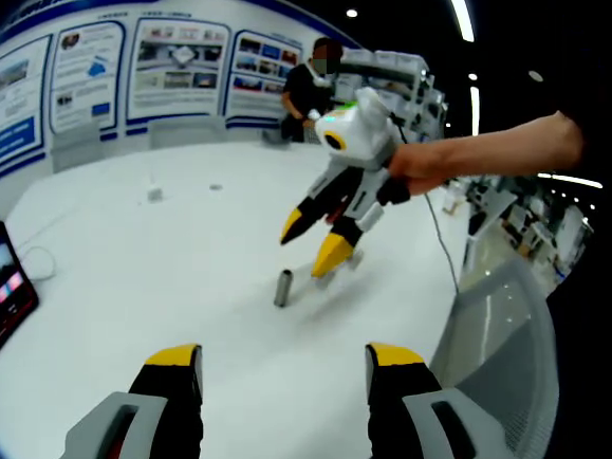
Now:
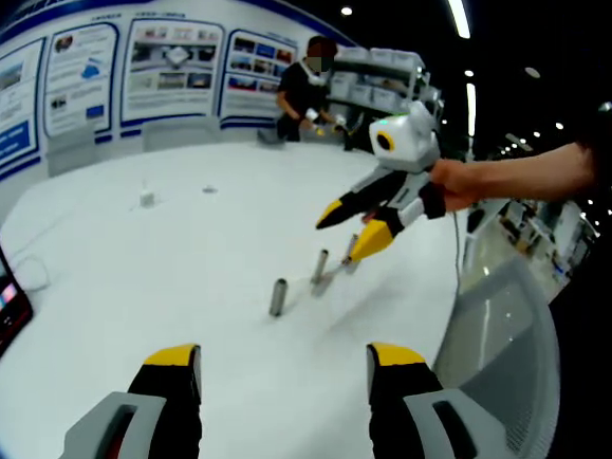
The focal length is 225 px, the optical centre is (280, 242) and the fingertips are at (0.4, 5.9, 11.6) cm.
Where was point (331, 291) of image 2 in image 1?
[333, 284]
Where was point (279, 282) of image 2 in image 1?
[284, 273]
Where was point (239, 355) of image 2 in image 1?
[242, 347]
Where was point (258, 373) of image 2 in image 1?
[261, 364]
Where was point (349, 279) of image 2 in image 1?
[351, 273]
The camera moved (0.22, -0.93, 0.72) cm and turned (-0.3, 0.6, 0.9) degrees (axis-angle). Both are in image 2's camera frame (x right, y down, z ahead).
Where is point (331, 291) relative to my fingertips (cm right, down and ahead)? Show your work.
In image 1: (333, 284)
Lens distortion: small
Without the rotation = (333, 284) rotated by (0.3, -0.6, -0.9) degrees = (331, 282)
Parallax in y = 282 - 291 = -9 px, too small to triangulate
Depth by eye: about 32.4 cm
Right of the camera: about 7.6 cm
Down from the camera: about 7.3 cm
Offset = (right, down, depth) - fingertips = (7.6, 7.3, 32.4) - (0.4, 5.9, 11.6) = (7.2, 1.4, 20.8) cm
Between the fingers? no
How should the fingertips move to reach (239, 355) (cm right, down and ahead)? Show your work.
In image 1: (242, 347)
Lens distortion: too large to triangulate
Depth by eye: about 21.9 cm
Right of the camera: about -4.4 cm
Down from the camera: about 12.3 cm
Offset = (right, down, depth) - fingertips = (-4.4, 12.3, 21.9) - (0.4, 5.9, 11.6) = (-4.8, 6.4, 10.3) cm
Between the fingers? no
